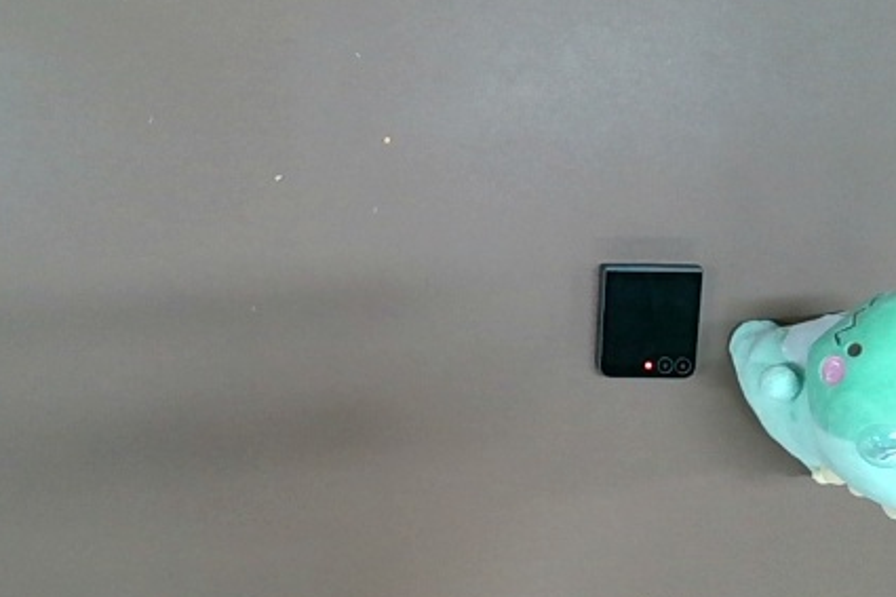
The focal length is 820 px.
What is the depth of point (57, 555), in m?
0.646
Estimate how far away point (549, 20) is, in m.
0.562
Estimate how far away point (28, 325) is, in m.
0.608
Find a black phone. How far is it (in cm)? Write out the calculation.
Pixel: (648, 300)
Endpoints: (647, 376), (651, 264)
Span in pixels = sqrt((651 - 647)^2 + (376 - 264)^2) = 112 px
Real span ≈ 8.3 cm
Depth = focal length * real span / span in pixels = 820 * 8.3 / 112 = 60.8 cm
